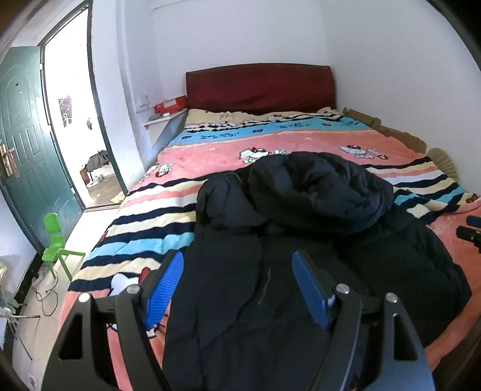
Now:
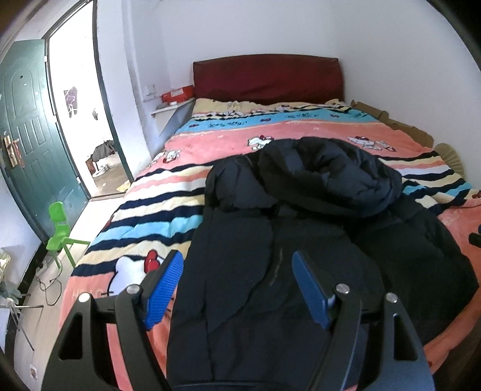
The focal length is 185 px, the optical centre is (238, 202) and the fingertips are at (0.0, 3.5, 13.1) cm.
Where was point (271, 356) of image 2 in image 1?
[259, 371]
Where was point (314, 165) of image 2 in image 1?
[302, 184]
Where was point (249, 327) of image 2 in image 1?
[238, 343]
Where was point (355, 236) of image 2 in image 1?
[344, 252]
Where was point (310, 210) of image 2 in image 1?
[299, 229]
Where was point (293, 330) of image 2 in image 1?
[281, 347]
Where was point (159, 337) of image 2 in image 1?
[154, 351]
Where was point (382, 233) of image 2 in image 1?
[372, 247]
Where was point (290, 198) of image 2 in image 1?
[279, 217]
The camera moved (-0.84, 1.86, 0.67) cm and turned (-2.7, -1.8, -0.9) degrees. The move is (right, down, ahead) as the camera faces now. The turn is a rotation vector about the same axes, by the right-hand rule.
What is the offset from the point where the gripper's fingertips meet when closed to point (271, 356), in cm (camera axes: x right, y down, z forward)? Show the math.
In image 1: (259, 371)
Lens distortion: too large to triangulate
Depth by eye ≈ 12.7 cm
Right of the camera ≈ 3.1 cm
Down from the camera ≈ 14.4 cm
From the fingertips = (right, down, depth) - fingertips = (3.1, 14.4, 12.7) - (0.0, 3.5, 13.1) = (3.1, 10.9, -0.4) cm
Between the fingers? no
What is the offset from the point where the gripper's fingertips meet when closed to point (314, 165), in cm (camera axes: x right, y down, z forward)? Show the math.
In image 1: (302, 184)
Lens distortion: too large to triangulate
Depth by eye ≈ 29.0 cm
Right of the camera ≈ 12.9 cm
Down from the camera ≈ -6.3 cm
From the fingertips = (right, down, depth) - fingertips = (12.9, -6.3, 29.0) - (0.0, 3.5, 13.1) = (12.9, -9.8, 15.9) cm
Between the fingers? no
